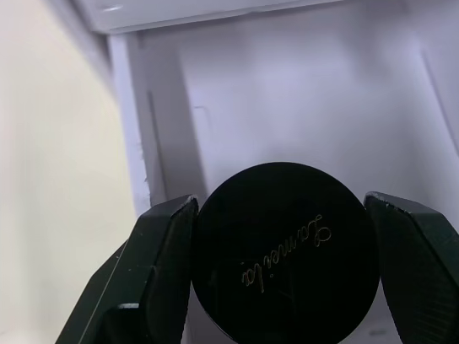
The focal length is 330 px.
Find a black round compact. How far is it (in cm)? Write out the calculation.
Location: (286, 270)
Edge pixels: (192, 260), (376, 260)
Size in the image = 376 - 192 = 184 px
Physical size ≈ 4.7 cm
Depth = focal length · physical size / size in the image = 330 · 4.7 / 184 = 8.4 cm
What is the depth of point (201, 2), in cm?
10.0
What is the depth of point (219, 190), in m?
0.090
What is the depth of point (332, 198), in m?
0.088
